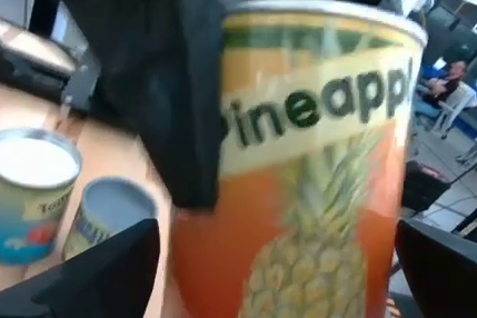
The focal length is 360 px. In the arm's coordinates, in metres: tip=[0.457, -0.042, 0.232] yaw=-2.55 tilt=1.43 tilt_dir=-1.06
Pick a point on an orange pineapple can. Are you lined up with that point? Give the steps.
Orange pineapple can: at (308, 190)
Going straight down, the gripper lands at: (284, 231)
Error right in the image ≈ -0.012 m (as if seen from straight overhead; perspective puts the point's pixel right of the landing spot)
Error up in the image ≈ -0.020 m (as if seen from straight overhead; perspective puts the point's pixel above the landing spot)
Image right, in the arm's axes = (cos(yaw), sin(yaw)) = (cos(-2.55), sin(-2.55)) = (-0.830, -0.558)
Image up, in the arm's axes = (-sin(yaw), cos(yaw)) = (0.558, -0.830)
Move = error right × image right + error up × image up = -0.012 × (-0.830, -0.558) + (-0.020) × (0.558, -0.830) = (-0.001, 0.023) m
New position = tip + move = (0.457, -0.042) + (-0.001, 0.023) = (0.456, -0.019) m
Length of the move = √((-0.001)² + 0.023²) = 0.023 m
Lined up (within 0.02 m)? 0.023 ≥ 0.02, so no
